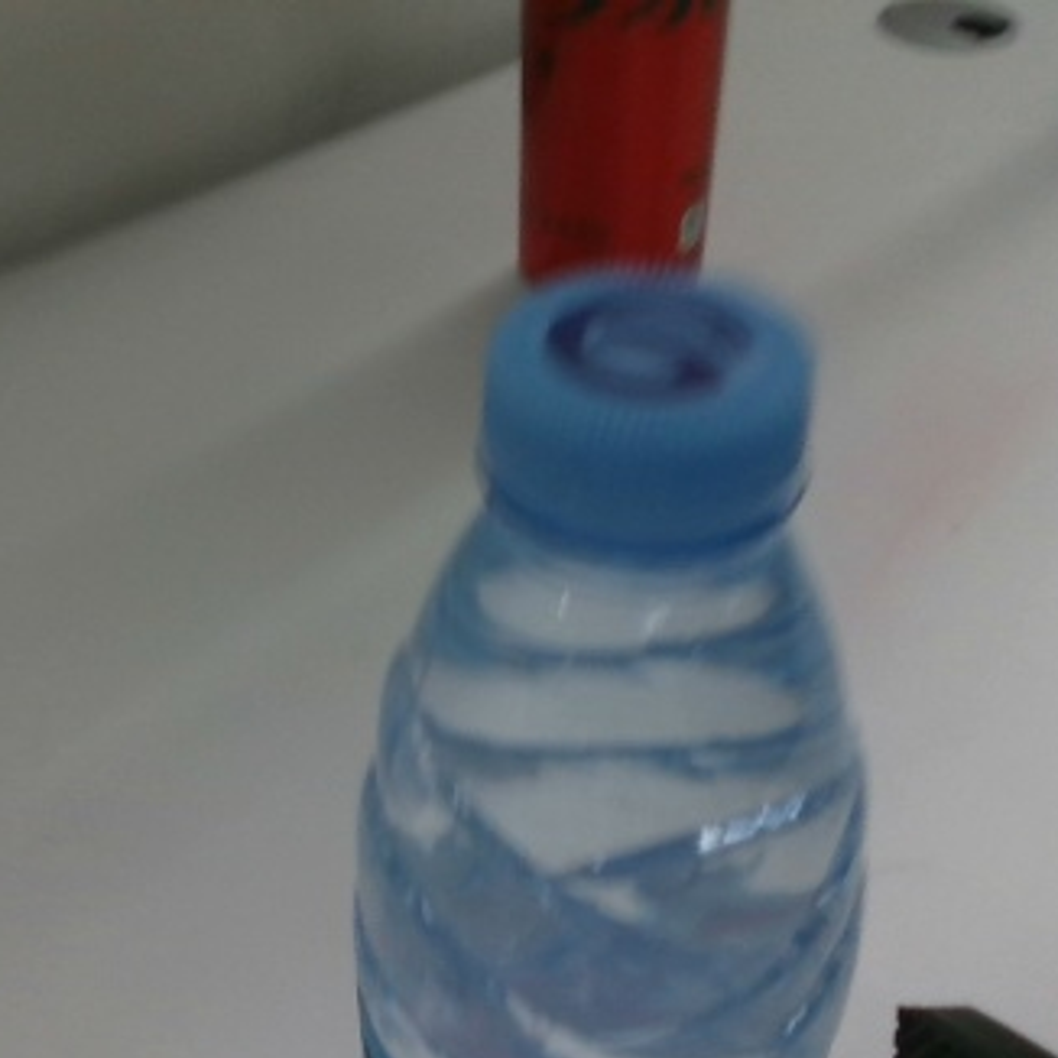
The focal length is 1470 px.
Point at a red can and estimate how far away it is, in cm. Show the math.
Pixel: (618, 53)
Edges: (525, 139), (713, 142)
Size in the image = sqrt((713 - 525)^2 + (142 - 139)^2) = 188 px
True size: about 5.0 cm
Depth = focal length * true size / size in the image = 1470 * 5.0 / 188 = 39.1 cm
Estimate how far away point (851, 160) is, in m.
0.463
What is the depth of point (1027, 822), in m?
0.271
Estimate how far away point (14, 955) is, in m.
0.266
